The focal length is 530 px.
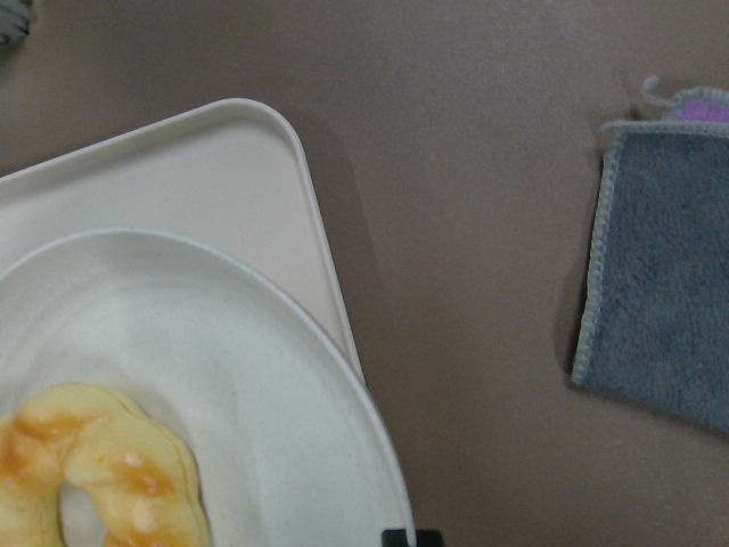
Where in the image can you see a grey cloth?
(672, 286)

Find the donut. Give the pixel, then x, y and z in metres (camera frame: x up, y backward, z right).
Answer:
[104, 480], at (-0.074, -0.186, -0.092)

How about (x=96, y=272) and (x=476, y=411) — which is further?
(x=476, y=411)

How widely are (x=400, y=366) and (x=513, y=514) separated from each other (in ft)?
0.268

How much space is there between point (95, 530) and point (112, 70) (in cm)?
21.9

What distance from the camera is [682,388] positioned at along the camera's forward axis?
0.685 feet

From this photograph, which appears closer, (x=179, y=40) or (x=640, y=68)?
(x=640, y=68)

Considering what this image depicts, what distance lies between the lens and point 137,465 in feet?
0.619

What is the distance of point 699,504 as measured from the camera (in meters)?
0.219

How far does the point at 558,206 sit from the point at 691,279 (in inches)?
2.35

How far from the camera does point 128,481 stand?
0.612ft

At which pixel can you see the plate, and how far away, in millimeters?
[263,377], 202 millimeters

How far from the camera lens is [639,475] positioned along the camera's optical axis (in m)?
0.224

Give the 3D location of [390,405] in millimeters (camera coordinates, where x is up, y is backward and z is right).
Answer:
(-62, -245, 11)

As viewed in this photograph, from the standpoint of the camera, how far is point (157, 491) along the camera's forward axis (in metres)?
0.189

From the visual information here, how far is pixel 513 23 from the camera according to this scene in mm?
235

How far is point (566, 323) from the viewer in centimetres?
23.0

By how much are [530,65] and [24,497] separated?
0.268m

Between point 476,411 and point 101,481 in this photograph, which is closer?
point 101,481

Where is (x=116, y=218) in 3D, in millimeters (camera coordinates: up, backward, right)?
(27, -267, -127)
